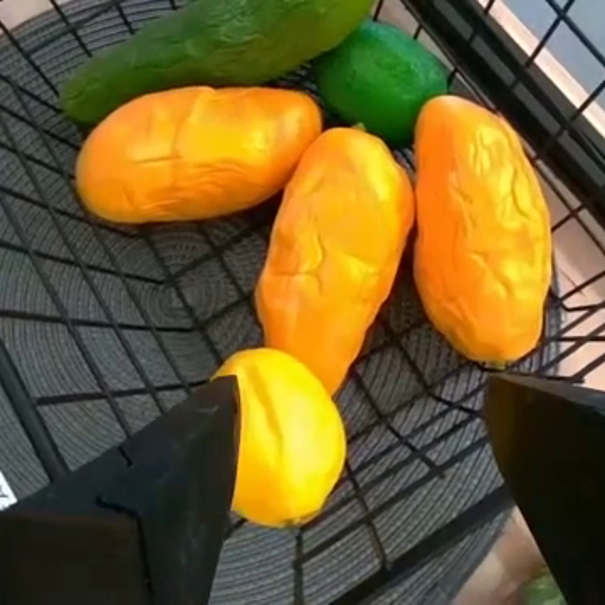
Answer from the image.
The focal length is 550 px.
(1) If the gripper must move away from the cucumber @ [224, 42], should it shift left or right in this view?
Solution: Right
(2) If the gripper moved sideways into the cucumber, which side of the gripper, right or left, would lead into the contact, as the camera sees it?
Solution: Left
